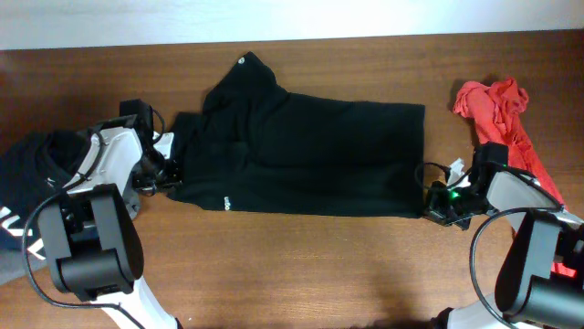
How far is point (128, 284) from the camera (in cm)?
51.5
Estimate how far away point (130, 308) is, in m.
0.563
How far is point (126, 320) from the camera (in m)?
0.578
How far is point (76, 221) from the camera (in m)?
0.526
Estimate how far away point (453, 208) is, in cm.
80.2
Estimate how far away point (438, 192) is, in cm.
83.3
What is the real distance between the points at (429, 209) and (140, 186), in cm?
57.7
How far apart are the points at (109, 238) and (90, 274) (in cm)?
5.0
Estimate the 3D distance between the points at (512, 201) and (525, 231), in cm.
12.3
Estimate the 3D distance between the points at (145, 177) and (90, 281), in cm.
32.1
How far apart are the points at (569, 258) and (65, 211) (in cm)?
61.9
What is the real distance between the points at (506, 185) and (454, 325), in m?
0.235
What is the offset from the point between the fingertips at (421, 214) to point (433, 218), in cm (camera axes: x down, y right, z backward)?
0.0, 0.1, 8.0
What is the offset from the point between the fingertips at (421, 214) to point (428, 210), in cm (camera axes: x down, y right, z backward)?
-1.9, -1.6, 9.9
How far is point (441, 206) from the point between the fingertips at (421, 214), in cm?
10.4
